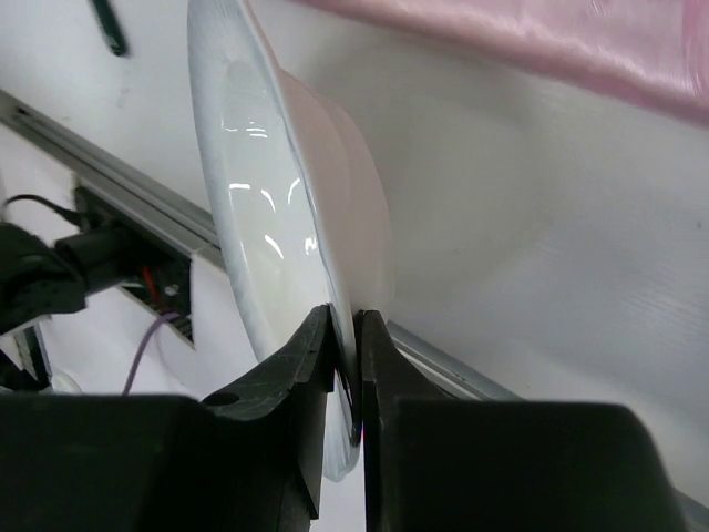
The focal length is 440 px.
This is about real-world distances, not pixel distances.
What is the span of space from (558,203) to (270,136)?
5.65 inches

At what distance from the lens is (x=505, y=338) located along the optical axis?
26.0cm

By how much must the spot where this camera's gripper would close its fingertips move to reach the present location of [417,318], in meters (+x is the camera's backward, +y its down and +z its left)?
(-0.142, 0.018, -0.041)

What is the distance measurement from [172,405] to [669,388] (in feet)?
0.834

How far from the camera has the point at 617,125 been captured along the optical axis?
0.189 meters

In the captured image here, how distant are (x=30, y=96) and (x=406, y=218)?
1.588ft

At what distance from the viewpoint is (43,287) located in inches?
14.37

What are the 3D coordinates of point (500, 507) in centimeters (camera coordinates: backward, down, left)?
(-2.9, 1.6, -0.9)

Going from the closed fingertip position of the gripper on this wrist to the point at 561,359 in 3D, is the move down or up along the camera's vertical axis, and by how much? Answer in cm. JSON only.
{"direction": "down", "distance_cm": 3.6}

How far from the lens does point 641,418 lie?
0.757 ft

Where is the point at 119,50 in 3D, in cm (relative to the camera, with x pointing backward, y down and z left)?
(-35.5, -17.5, 20.3)

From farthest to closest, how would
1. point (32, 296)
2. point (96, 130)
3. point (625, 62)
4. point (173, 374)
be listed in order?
point (173, 374)
point (96, 130)
point (32, 296)
point (625, 62)

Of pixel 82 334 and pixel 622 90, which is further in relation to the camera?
pixel 82 334

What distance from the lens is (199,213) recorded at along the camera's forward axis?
15.23 inches

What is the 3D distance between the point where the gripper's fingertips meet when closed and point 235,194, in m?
0.117

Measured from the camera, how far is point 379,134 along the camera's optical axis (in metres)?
0.256

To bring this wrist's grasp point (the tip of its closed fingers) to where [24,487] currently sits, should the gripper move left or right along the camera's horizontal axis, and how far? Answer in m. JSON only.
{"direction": "left", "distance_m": 0.017}

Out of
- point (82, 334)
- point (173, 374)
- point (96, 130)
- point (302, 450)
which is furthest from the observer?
point (82, 334)

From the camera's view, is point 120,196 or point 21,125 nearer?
point 120,196

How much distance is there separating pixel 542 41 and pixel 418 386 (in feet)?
0.559

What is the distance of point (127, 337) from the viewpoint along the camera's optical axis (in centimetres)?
56.1

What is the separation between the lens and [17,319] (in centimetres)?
36.1

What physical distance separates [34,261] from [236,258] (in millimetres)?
227

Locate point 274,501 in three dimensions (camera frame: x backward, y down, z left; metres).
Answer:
(-0.066, 0.036, 0.014)

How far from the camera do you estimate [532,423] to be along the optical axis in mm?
32

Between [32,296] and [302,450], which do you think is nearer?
[302,450]

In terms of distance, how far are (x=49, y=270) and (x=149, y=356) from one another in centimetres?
20.7
